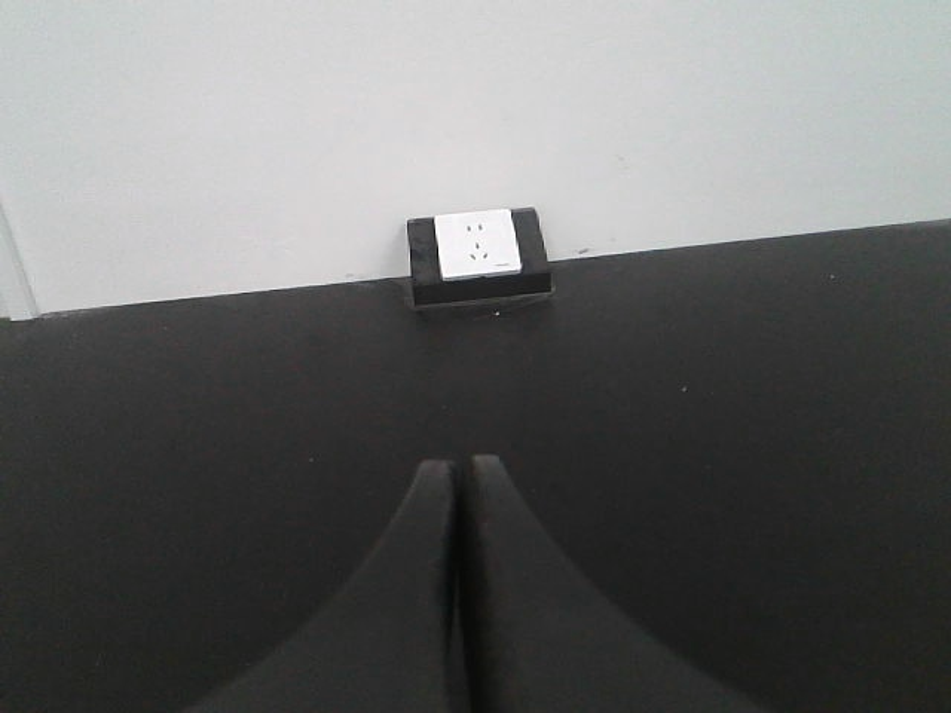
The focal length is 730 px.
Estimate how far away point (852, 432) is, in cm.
52.0
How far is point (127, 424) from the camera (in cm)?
60.8
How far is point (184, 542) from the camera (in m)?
0.47
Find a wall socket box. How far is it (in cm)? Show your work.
Position in the image: (480, 256)
Opposite edges: (411, 263), (544, 249)
Size in pixels = √((544 - 411)² + (263 - 249)²) = 134 px
Actual size ≈ 14.3 cm
Distance = focal length × actual size / size in pixels = 730 × 14.3 / 134 = 77.9 cm
